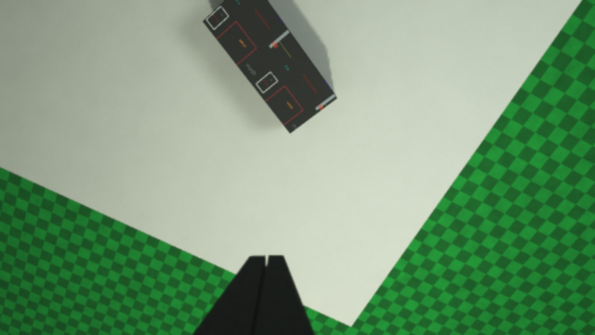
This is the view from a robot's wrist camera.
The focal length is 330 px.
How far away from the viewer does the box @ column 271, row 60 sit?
0.351m.
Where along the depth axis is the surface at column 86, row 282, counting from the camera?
1.291m.
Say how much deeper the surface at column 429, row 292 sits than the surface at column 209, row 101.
0.777m.
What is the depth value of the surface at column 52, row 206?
1.195m.
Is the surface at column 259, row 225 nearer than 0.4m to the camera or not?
No.
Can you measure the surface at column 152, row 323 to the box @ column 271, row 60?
1.363m.
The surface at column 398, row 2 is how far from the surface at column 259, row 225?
0.345m.
